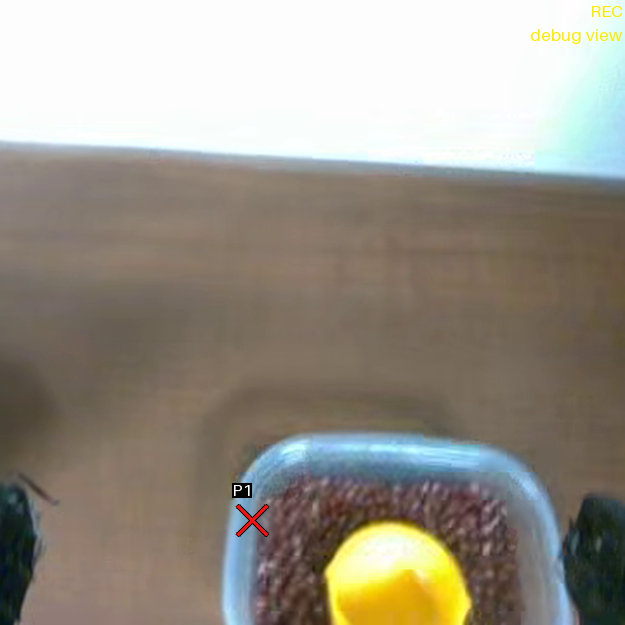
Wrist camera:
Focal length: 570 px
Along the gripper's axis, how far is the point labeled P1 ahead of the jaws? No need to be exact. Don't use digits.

Fourteen centimetres.

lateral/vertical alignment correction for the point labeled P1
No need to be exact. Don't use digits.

Three centimetres left and fourteen centimetres down.

